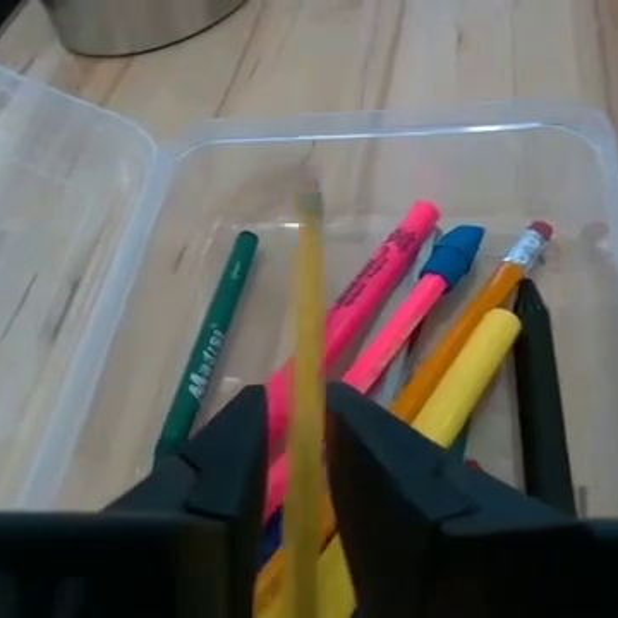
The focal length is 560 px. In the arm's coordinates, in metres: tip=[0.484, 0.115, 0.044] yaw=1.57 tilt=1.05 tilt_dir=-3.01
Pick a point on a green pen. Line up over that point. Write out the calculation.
Green pen: pixel (196, 378)
Where the gripper would land: (326, 493)
Error right in the image ≈ -0.034 m
Error up in the image ≈ 0.034 m
Image right, in the arm's axes = (cos(yaw), sin(yaw)) = (cos(1.57), sin(1.57)) = (0.001, 1.000)
Image up, in the arm's axes = (-sin(yaw), cos(yaw)) = (-1.000, 0.001)
Move = error right · image right + error up · image up = -0.034 · (0.001, 1.000) + 0.034 · (-1.000, 0.001) = (-0.034, -0.034) m
Goal = tip + move = (0.484, 0.115) + (-0.034, -0.034) = (0.450, 0.081) m
Distance to move = √((-0.034)² + (-0.034)²) = 0.048 m
Lined up before moving (within 0.02 m)? 0.048 ≥ 0.02, so no
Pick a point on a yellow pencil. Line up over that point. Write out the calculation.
Yellow pencil: pixel (309, 419)
Where the gripper would land: (326, 493)
Error right in the image ≈ 0.000 m
Error up in the image ≈ 0.006 m
Image right, in the arm's axes = (cos(yaw), sin(yaw)) = (cos(1.57), sin(1.57)) = (0.001, 1.000)
Image up, in the arm's axes = (-sin(yaw), cos(yaw)) = (-1.000, 0.001)
Move = error right · image right + error up · image up = 0.000 · (0.001, 1.000) + 0.006 · (-1.000, 0.001) = (-0.006, 0.000) m
Goal = tip + move = (0.484, 0.115) + (-0.006, 0.000) = (0.478, 0.115) m
Distance to move = √((-0.006)² + 0.000²) = 0.006 m
Lined up before moving (within 0.02 m)? 0.006 < 0.02, so yes
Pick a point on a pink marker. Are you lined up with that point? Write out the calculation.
Pink marker: pixel (447, 265)
Where the gripper would land: (326, 493)
Error right in the image ≈ 0.041 m
Error up in the image ≈ 0.056 m
Image right, in the arm's axes = (cos(yaw), sin(yaw)) = (cos(1.57), sin(1.57)) = (0.001, 1.000)
Image up, in the arm's axes = (-sin(yaw), cos(yaw)) = (-1.000, 0.001)
Move = error right · image right + error up · image up = 0.041 · (0.001, 1.000) + 0.056 · (-1.000, 0.001) = (-0.056, 0.041) m
Goal = tip + move = (0.484, 0.115) + (-0.056, 0.041) = (0.428, 0.156) m
Distance to move = √((-0.056)² + 0.041²) = 0.069 m
Lined up (within 0.02 m)? 0.069 ≥ 0.02, so no
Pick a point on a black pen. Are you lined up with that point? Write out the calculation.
Black pen: pixel (546, 469)
Where the gripper would land: (326, 493)
Error right in the image ≈ 0.051 m
Error up in the image ≈ -0.002 m
Image right, in the arm's axes = (cos(yaw), sin(yaw)) = (cos(1.57), sin(1.57)) = (0.001, 1.000)
Image up, in the arm's axes = (-sin(yaw), cos(yaw)) = (-1.000, 0.001)
Move = error right · image right + error up · image up = 0.051 · (0.001, 1.000) + (-0.002) · (-1.000, 0.001) = (0.002, 0.051) m
Goal = tip + move = (0.484, 0.115) + (0.002, 0.051) = (0.486, 0.166) m
Distance to move = √(0.002² + 0.051²) = 0.051 m
Lined up (within 0.02 m)? 0.051 ≥ 0.02, so no
